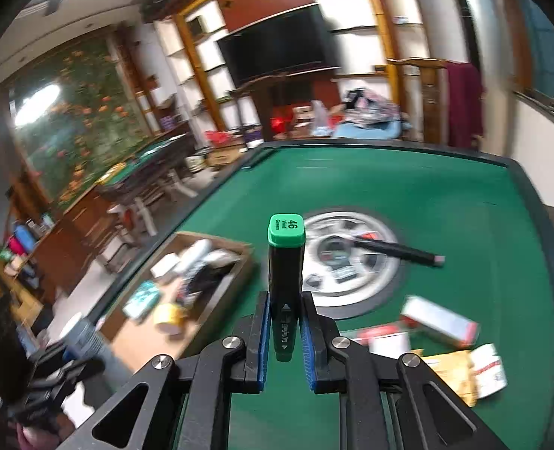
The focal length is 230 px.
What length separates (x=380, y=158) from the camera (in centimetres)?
52.4

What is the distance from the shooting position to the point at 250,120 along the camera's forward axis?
2.625m

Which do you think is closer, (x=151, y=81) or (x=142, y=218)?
(x=142, y=218)

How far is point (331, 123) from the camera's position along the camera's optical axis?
5.746ft

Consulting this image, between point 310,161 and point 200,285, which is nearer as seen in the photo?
point 200,285

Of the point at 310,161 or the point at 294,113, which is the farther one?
the point at 294,113

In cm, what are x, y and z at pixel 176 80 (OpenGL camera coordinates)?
(-134.3, 195.1, -243.0)

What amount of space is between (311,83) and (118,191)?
6.359ft

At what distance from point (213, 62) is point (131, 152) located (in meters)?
1.601

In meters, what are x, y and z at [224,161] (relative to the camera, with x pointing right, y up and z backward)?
(-0.629, 0.770, -2.651)

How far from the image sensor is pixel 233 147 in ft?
8.025

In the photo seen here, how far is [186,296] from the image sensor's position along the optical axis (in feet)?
1.003

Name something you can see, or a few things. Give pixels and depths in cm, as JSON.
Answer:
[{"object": "round silver hub", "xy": [351, 264], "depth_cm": 31.3}, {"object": "green table", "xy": [454, 204], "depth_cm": 33.5}, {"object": "black marker", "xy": [286, 287], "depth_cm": 9.5}, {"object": "green cap", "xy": [287, 231], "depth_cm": 8.2}, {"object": "yellow roll", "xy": [169, 318], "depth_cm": 27.4}, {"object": "white tube", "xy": [195, 255], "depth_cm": 37.8}]

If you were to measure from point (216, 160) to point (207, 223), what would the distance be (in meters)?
2.431

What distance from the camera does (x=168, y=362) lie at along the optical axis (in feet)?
0.212

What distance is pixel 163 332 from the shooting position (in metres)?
0.281

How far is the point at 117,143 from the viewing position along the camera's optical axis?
7.904 ft

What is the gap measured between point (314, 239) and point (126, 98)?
135.81 inches
